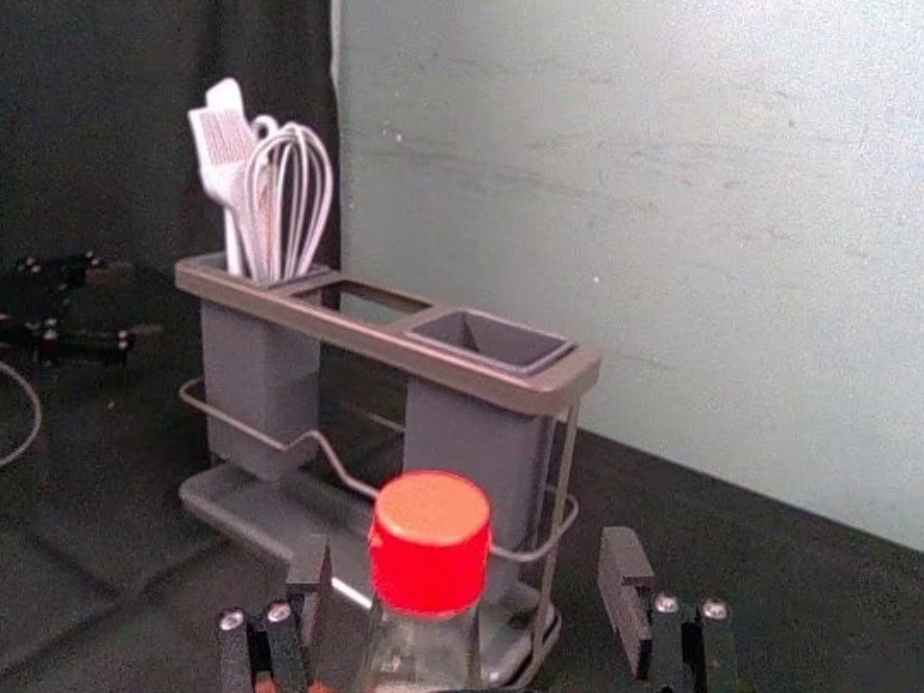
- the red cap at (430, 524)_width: 0.029 meters.
